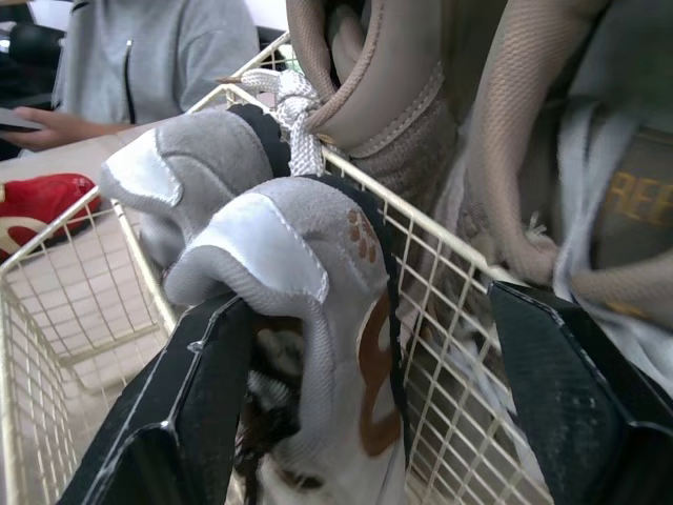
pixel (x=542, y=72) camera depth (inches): 3
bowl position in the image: can't see any bowl
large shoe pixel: (x=631, y=209)
